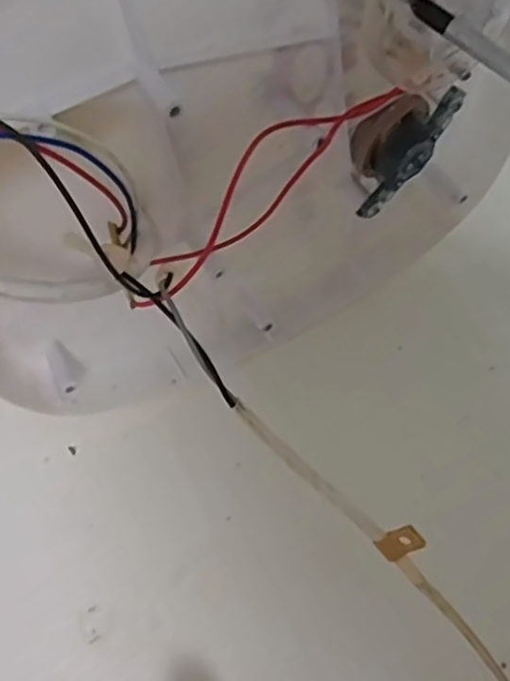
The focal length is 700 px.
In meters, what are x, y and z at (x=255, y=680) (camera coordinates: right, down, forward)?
(0.000, 0.122, 0.252)

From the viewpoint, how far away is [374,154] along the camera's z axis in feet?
0.885

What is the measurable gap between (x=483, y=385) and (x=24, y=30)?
0.219 meters

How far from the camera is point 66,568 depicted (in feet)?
0.879

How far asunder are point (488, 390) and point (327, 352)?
0.069 metres

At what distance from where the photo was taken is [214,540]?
0.272m

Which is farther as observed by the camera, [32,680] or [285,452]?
[32,680]

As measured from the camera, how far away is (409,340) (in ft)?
0.997

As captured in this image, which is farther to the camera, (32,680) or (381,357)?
(381,357)

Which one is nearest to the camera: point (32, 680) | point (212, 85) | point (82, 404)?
point (212, 85)

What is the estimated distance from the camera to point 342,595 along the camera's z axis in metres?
0.266

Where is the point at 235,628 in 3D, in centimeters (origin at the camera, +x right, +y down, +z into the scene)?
(-0.7, 10.6, 25.9)

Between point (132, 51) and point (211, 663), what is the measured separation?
0.683 ft

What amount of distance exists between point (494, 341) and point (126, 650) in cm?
19.3

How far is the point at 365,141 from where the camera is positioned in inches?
10.51

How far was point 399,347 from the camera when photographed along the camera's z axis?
30.3cm

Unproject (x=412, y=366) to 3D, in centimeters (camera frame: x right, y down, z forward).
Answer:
(6.8, 1.1, 30.1)

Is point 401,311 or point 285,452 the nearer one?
point 285,452

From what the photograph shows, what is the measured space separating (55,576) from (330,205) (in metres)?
0.183

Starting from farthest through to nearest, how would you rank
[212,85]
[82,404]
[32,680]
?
[82,404]
[32,680]
[212,85]

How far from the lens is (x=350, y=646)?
0.850ft

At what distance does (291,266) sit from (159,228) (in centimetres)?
6.9

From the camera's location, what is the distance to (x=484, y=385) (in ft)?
0.974
